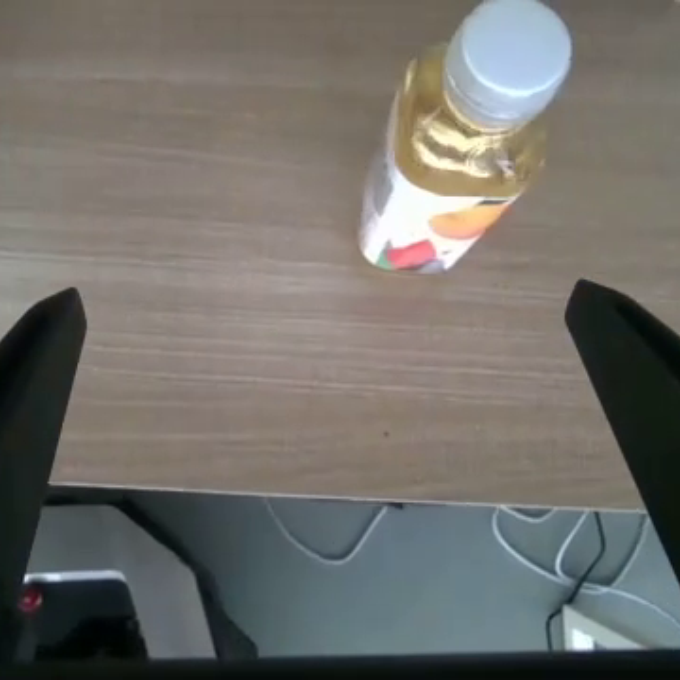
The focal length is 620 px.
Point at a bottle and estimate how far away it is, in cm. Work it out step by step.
Pixel: (456, 167)
Edges: (391, 111), (542, 163)
Size in the image = √((542 - 391)² + (163 - 111)²) = 160 px
Physical size ≈ 6.9 cm
Depth = focal length × physical size / size in the image = 620 × 6.9 / 160 = 26.7 cm
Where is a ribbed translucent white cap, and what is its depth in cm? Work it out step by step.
Pixel: (510, 46)
Edges: (444, 63), (569, 63)
Size in the image = 569 - 444 = 125 px
Physical size ≈ 4.3 cm
Depth = focal length × physical size / size in the image = 620 × 4.3 / 125 = 21.3 cm
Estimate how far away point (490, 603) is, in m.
1.005
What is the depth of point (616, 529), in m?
1.028
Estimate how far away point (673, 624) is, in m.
0.997
